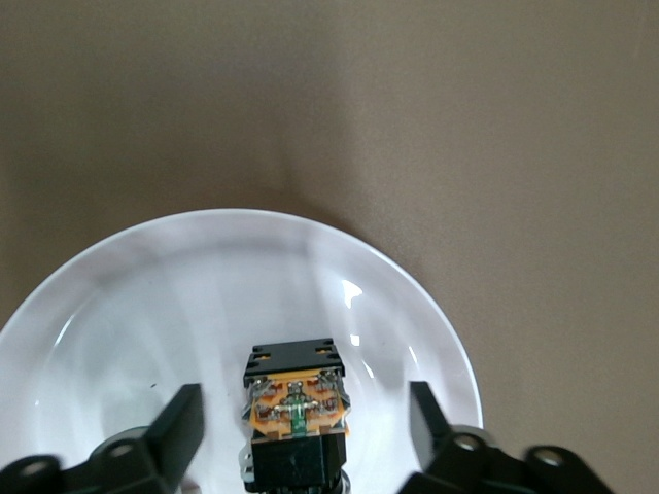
> How far apart are the spot at pixel <428, 77> and the small white plate near <206, 288> in real space, point to point (cm)?
11.6
> Let me know whether the orange switch near <297, 412> is farther from the camera than 11 centimetres. True or false?
True
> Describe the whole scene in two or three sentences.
A glossy white round plate sits on a plain brownish-beige surface. A small black and orange component with a clear section rests over the plate, between two black gripper fingers that reach in from the bottom edge. A soft shadow falls across the surface at the upper left.
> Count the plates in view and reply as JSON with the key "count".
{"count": 1}
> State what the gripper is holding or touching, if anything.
Nothing; its fingers are open.
> Distance of the spot at pixel <408, 232> from the lens (cm)?
15.8
> What's the z-distance of the spot at pixel <291, 132> from the camera (cm)?
15.0
